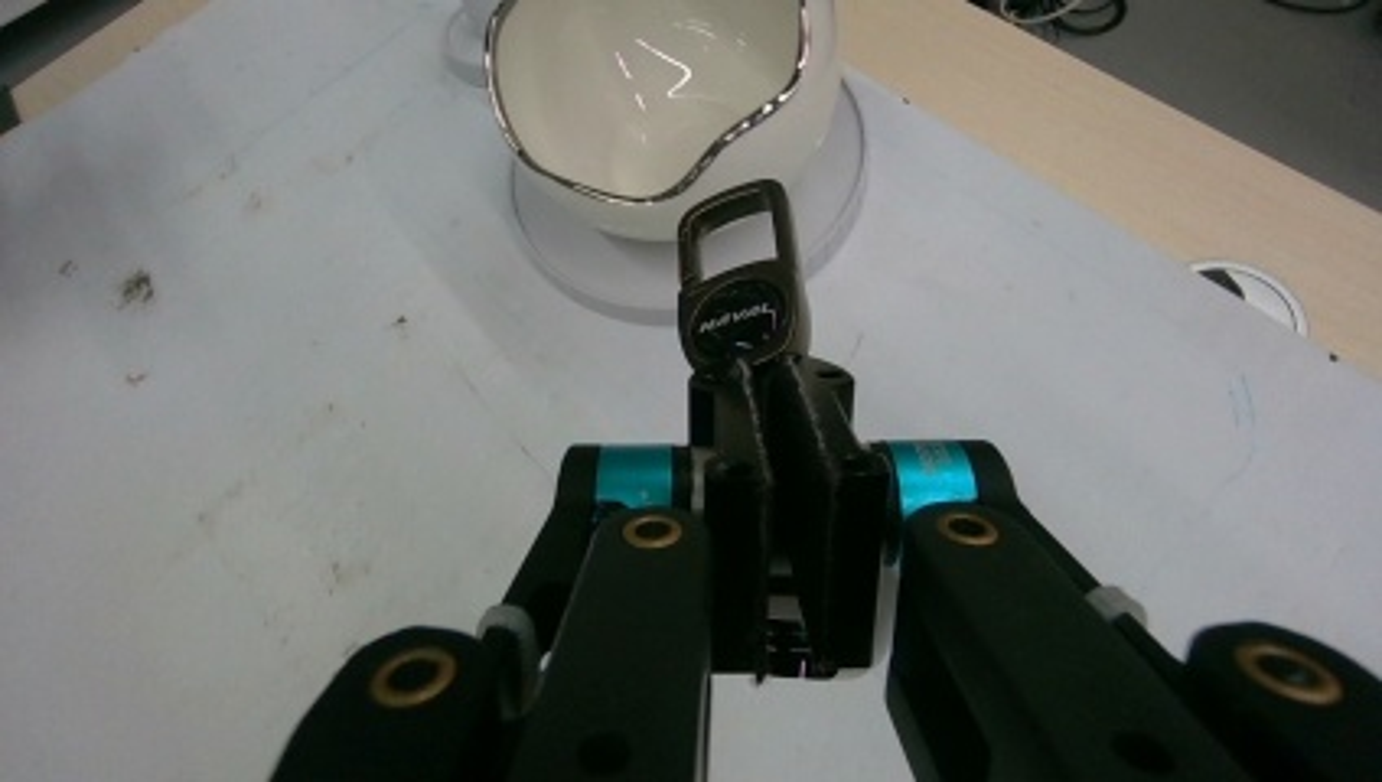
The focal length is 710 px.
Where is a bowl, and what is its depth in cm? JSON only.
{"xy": [663, 96], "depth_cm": 32.3}
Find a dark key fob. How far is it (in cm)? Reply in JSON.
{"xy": [741, 307], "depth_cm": 12.9}
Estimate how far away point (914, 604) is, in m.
0.070
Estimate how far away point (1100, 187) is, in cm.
32.7
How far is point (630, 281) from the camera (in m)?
0.303
